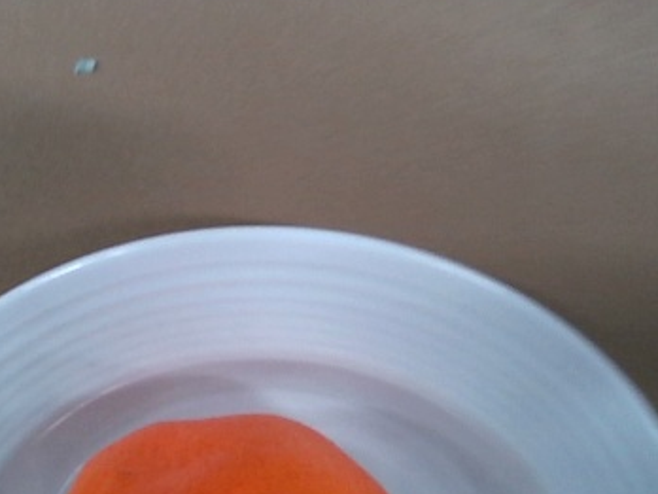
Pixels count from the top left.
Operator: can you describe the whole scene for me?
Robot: a white dish with ridged rings around its rim sits on a plain brown surface, and it's cut off by the bottom of the photo. a smooth, bright orange-red object is partly visible inside it. there's also a tiny pale speck on the surface toward the upper left.
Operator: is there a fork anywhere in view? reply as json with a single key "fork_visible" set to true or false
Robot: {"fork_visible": false}
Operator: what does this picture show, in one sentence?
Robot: it's a slightly blurry close-up of part of a white dish holding a bright orange-red object, on a brown surface.
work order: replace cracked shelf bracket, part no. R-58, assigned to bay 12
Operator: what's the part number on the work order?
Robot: R-58
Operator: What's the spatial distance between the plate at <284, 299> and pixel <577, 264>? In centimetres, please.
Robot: Somewhere around 7.5cm.
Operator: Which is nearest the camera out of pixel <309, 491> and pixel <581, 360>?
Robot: Pixel <309, 491>, by the look of it.
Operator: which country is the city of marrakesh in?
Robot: marrakesh is in morocco.
